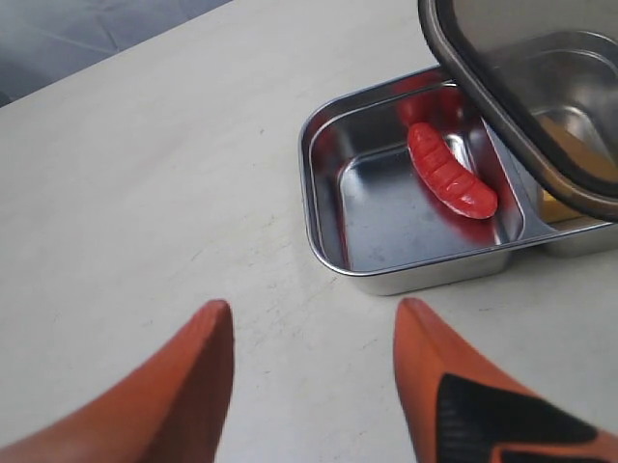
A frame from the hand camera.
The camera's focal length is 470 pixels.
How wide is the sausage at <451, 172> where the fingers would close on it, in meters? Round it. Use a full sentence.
The true width of the sausage at <451, 172> is 0.03 meters.
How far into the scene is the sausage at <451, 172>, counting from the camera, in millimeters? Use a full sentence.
The estimated depth of the sausage at <451, 172> from the camera is 334 millimeters.
